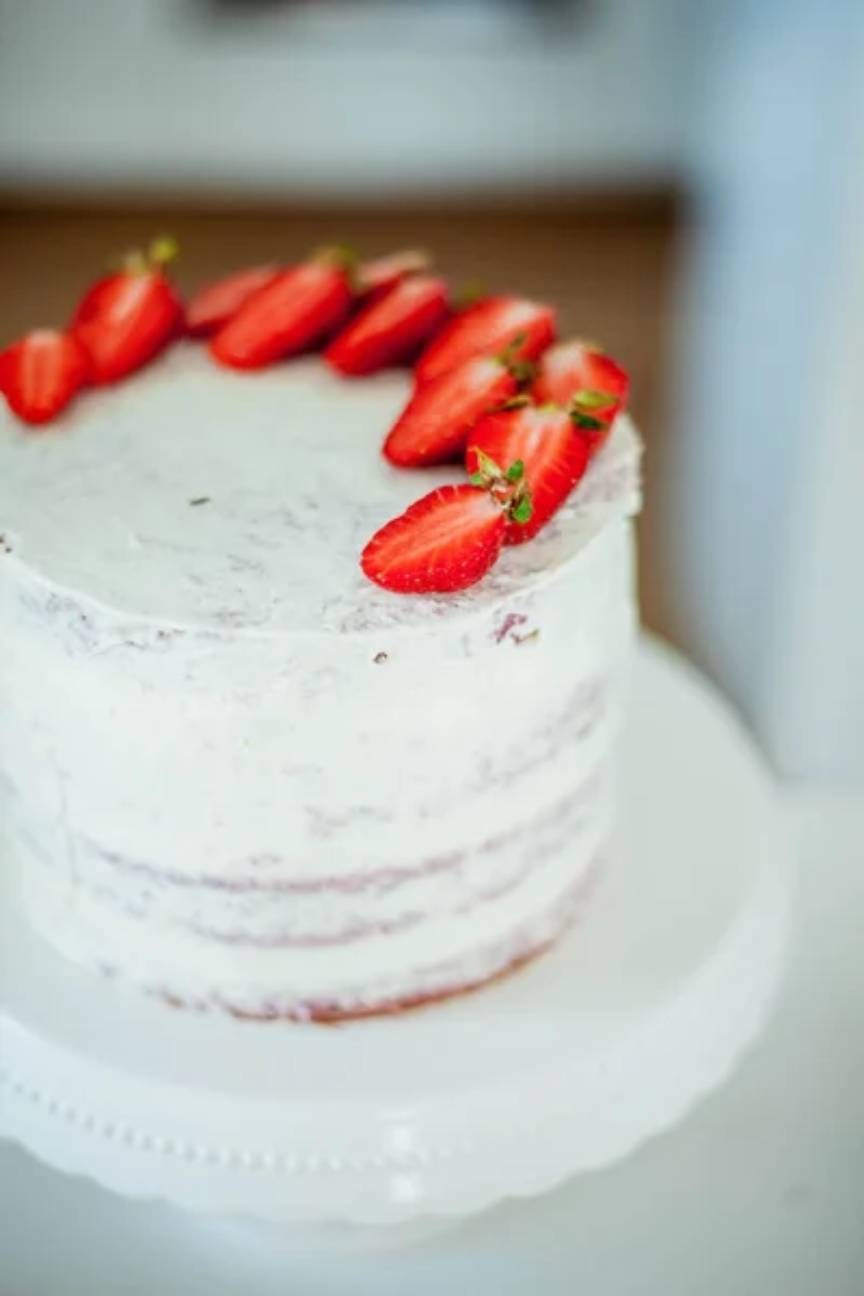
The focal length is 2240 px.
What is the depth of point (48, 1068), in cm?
50.4
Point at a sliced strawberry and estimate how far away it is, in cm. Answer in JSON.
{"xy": [130, 314], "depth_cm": 57.0}
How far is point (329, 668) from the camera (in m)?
0.470
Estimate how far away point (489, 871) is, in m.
0.520
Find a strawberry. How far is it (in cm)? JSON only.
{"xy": [446, 538], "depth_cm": 47.8}
